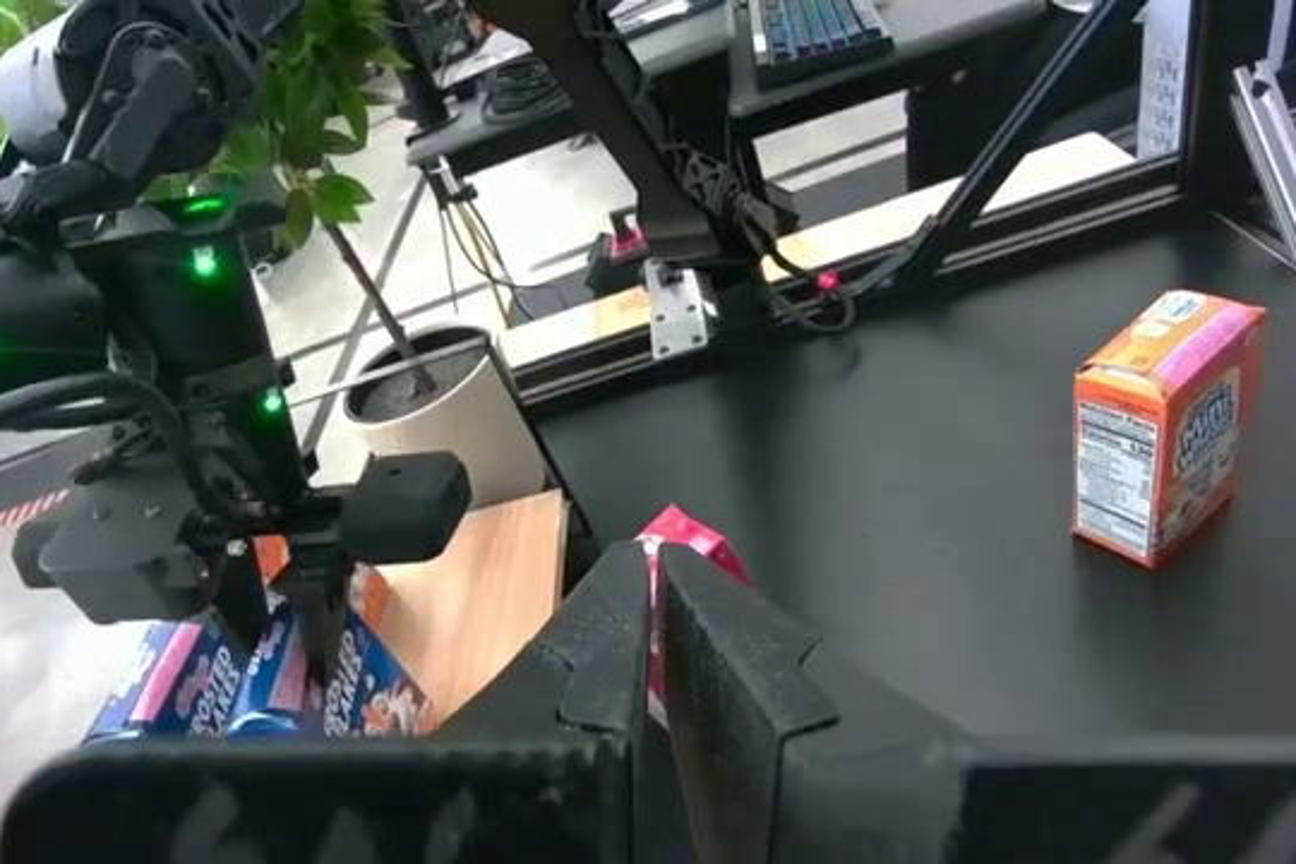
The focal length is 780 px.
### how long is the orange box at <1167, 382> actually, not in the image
5 inches

